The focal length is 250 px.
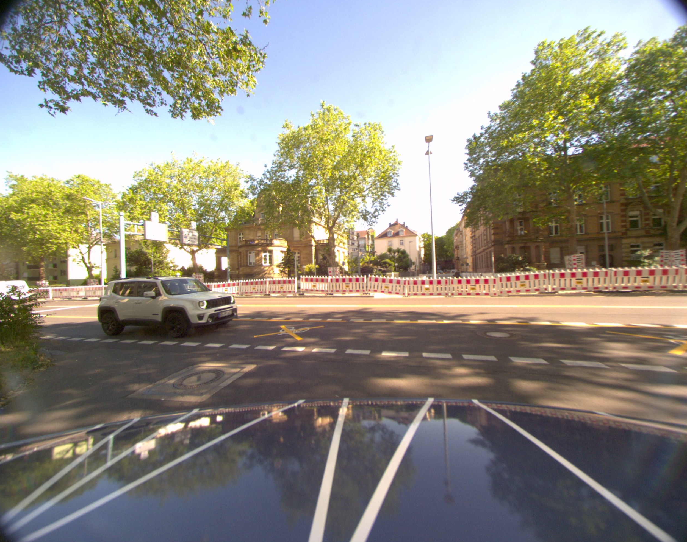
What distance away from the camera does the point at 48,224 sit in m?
35.4

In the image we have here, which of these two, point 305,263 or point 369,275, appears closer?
point 369,275

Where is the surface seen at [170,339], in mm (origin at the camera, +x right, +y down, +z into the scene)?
(-4556, 1799, 6617)

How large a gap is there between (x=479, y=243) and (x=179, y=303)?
47628 millimetres

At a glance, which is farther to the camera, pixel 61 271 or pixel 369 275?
pixel 61 271

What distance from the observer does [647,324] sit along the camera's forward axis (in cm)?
638

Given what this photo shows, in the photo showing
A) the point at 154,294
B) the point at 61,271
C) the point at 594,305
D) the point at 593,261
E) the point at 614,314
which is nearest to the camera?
the point at 154,294

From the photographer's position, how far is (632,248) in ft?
95.5

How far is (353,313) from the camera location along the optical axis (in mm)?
9672

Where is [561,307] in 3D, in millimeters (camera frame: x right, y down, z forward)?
(8148, 1360, 9245)

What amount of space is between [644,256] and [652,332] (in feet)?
108

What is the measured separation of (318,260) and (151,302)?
1347 inches

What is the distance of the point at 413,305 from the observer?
36.9ft

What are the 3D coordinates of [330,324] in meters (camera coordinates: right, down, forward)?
(-0.43, 1.72, 8.04)

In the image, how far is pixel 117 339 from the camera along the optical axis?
296 inches

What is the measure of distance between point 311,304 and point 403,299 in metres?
4.87

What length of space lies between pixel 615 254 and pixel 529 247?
9.35 metres

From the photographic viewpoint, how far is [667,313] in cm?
753

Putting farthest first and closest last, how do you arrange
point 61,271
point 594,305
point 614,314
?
point 61,271, point 594,305, point 614,314

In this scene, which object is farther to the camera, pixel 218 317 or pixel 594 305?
pixel 594 305

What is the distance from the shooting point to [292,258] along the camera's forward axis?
35.6 m

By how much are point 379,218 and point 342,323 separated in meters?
23.8

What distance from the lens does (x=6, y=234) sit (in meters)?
39.1
